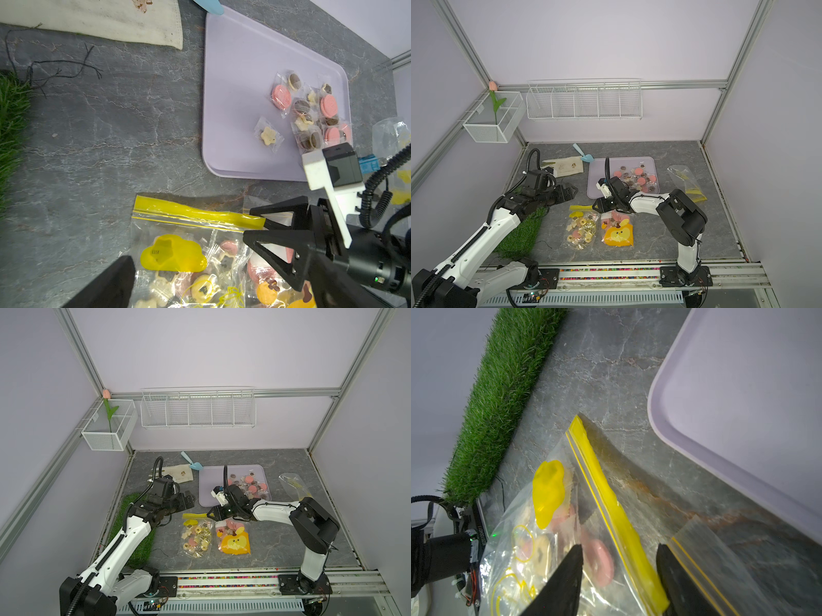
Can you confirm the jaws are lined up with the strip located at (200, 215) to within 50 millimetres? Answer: No.
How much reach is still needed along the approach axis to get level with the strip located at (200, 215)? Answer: 126 millimetres.
